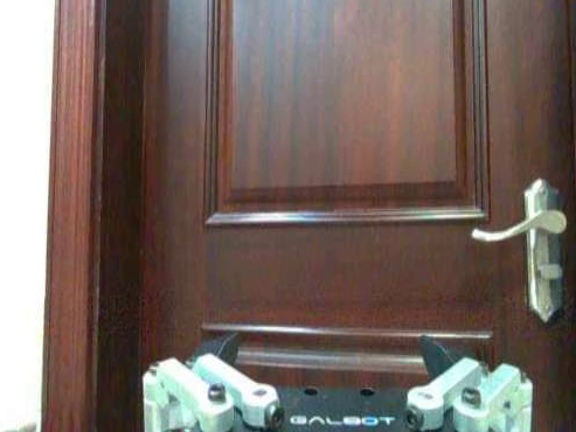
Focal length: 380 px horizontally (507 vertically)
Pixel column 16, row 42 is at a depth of 0.656 m.
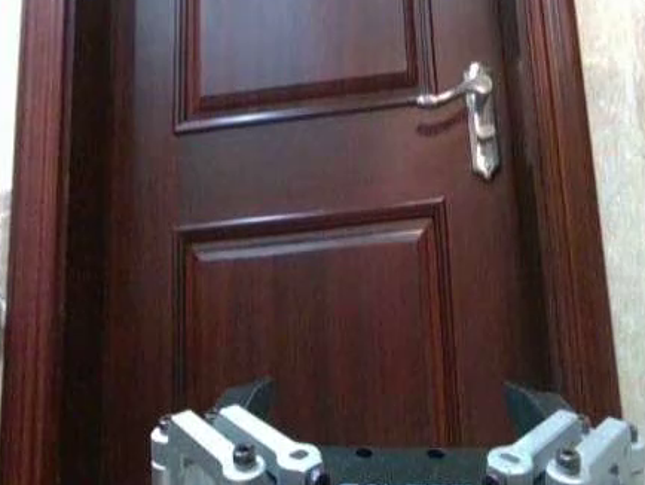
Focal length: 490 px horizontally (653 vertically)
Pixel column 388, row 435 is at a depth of 0.743 m.
